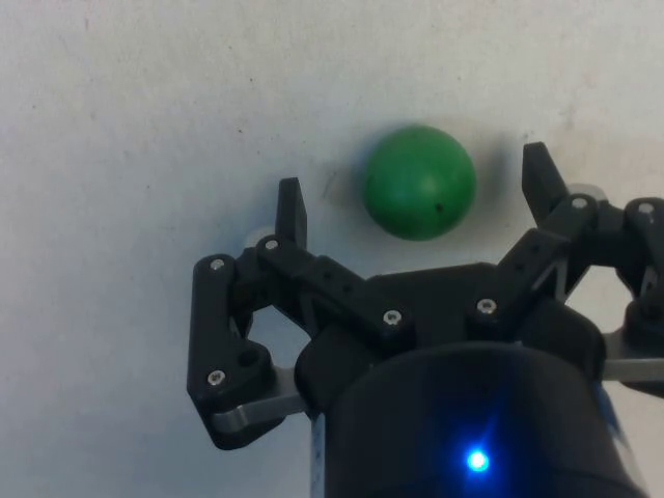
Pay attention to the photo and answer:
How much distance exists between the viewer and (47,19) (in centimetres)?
22.0

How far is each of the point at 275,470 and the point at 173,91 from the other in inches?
9.51

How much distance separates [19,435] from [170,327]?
0.127m

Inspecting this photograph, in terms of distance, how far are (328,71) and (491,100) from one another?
63 millimetres

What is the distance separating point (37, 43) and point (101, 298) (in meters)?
0.120

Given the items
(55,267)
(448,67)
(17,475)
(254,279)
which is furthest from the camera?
(17,475)

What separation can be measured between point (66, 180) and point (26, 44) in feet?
0.182

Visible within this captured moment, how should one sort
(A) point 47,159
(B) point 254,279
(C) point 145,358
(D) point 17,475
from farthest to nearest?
(D) point 17,475, (C) point 145,358, (A) point 47,159, (B) point 254,279

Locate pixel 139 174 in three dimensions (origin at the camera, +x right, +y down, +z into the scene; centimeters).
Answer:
(-7.9, -3.5, 25.8)

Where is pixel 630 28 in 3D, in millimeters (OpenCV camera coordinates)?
(105, -82, 225)

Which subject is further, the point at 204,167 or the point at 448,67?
the point at 204,167

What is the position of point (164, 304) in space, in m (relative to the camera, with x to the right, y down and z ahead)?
(-0.081, 0.021, 0.301)

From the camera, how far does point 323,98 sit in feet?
0.783

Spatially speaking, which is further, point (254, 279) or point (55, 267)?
point (55, 267)

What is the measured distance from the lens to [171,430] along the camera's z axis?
359 mm

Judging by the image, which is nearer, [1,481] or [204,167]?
[204,167]

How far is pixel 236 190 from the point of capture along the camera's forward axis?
26.3 cm

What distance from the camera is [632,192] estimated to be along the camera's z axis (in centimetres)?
26.7

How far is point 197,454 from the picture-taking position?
0.373 m

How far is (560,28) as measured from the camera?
225mm

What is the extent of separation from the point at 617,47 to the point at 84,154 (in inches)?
8.07

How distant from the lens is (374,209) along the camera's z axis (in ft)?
0.762

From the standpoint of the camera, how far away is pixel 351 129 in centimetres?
24.7
